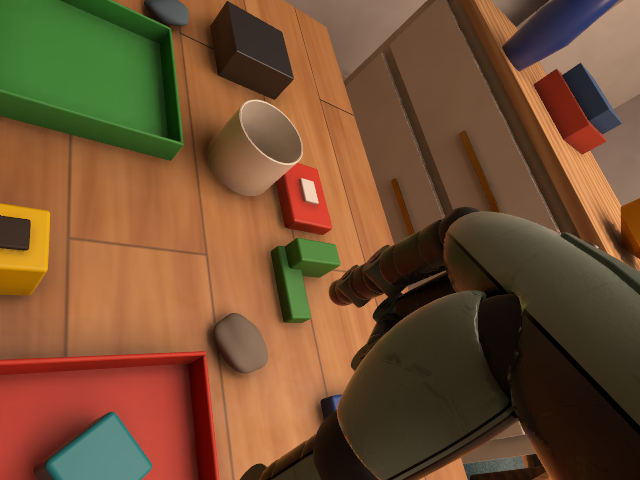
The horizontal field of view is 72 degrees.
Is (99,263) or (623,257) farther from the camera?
(623,257)

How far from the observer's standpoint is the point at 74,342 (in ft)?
1.126

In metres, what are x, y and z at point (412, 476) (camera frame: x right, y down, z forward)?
(0.017, 0.043, 0.080)

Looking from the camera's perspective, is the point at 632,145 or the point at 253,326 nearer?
the point at 253,326

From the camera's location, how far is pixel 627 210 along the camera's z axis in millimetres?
1152

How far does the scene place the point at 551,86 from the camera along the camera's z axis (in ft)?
4.636

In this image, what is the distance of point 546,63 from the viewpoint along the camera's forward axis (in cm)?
229.8

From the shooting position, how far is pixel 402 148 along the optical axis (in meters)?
1.579

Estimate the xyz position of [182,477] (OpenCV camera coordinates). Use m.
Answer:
(-0.108, 0.187, 0.347)

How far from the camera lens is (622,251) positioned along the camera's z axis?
1198 millimetres

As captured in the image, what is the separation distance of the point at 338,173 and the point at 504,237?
62.4 cm

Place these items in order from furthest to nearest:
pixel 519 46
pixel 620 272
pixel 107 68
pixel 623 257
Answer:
pixel 519 46, pixel 623 257, pixel 107 68, pixel 620 272

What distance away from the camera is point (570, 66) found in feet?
7.747

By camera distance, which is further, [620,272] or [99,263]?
[99,263]

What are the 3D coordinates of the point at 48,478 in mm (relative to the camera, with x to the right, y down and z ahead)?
(-168, 147, 272)

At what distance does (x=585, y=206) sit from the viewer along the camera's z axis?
1.137 metres

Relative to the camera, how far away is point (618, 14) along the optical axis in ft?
6.860

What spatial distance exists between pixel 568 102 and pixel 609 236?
46.3 centimetres

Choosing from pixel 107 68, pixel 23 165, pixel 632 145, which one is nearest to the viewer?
pixel 23 165

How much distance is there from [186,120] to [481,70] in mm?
1177

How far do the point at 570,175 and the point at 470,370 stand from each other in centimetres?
130.9

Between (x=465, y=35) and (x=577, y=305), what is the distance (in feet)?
5.345

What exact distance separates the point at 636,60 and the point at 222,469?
3005 mm
